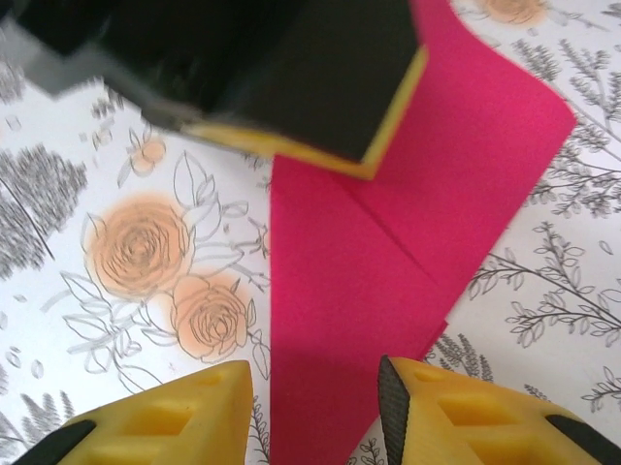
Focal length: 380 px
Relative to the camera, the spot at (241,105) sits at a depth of 6.5 centimetres.
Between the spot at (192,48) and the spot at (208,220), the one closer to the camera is the spot at (192,48).
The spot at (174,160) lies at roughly 16.0 centimetres from the camera.
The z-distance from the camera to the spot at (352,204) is 13.9 centimetres.
